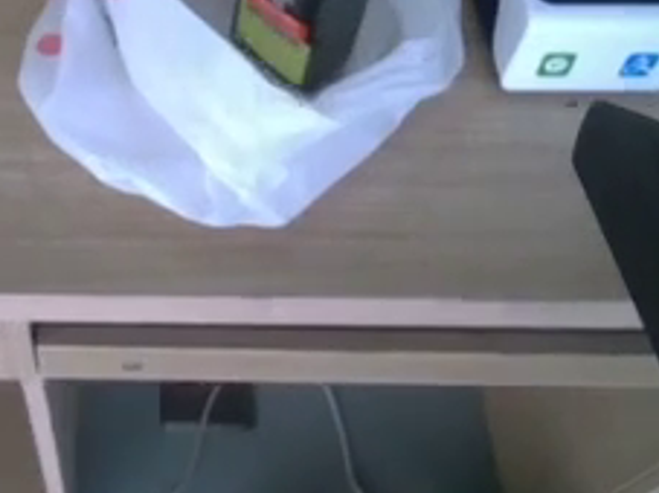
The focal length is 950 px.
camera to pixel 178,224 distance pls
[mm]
I'd say 462 mm.

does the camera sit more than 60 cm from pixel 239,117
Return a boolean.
false

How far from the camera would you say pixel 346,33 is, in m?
Approximately 0.50 m.

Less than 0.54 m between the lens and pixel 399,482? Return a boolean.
false

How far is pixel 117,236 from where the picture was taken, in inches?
18 in from the camera.

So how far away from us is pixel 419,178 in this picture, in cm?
About 51 cm.

